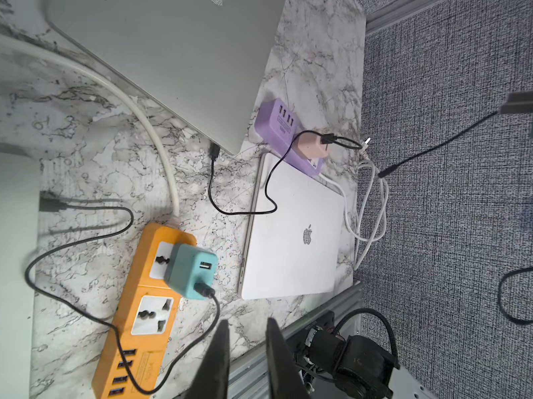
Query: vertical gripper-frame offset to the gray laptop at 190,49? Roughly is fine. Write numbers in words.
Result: one hundred nineteen millimetres up
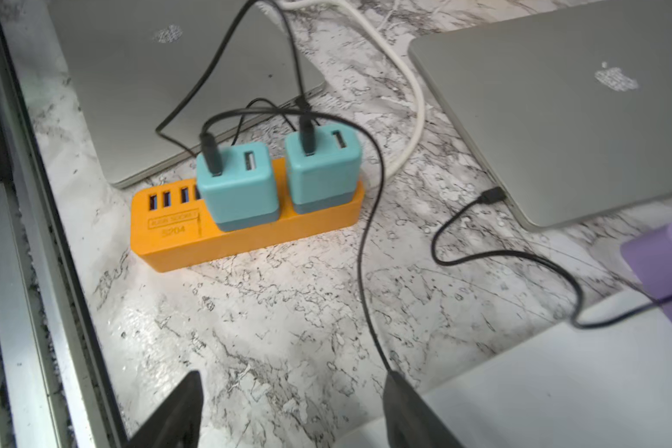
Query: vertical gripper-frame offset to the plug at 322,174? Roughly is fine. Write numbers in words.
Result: thirty-nine millimetres up
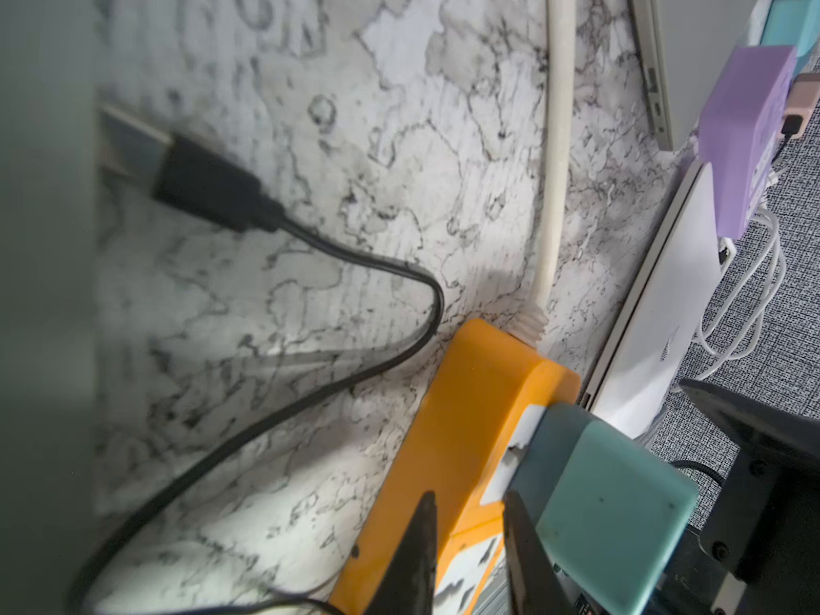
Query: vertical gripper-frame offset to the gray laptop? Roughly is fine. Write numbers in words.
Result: one hundred nineteen millimetres up
